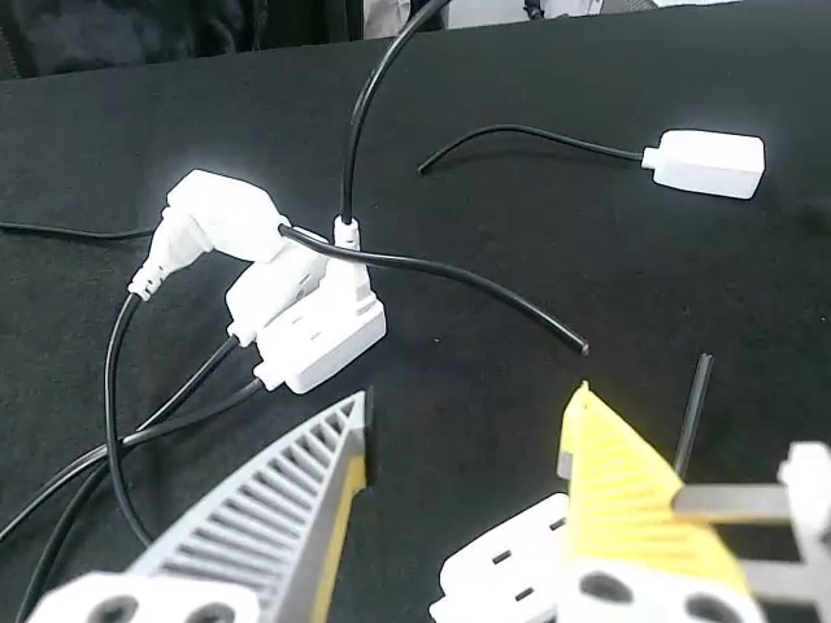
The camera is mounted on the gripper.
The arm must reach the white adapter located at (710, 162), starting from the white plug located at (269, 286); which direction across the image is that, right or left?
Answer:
right
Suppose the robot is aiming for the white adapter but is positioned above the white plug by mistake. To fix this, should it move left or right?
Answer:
right
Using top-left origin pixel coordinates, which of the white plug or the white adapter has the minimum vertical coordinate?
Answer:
the white adapter
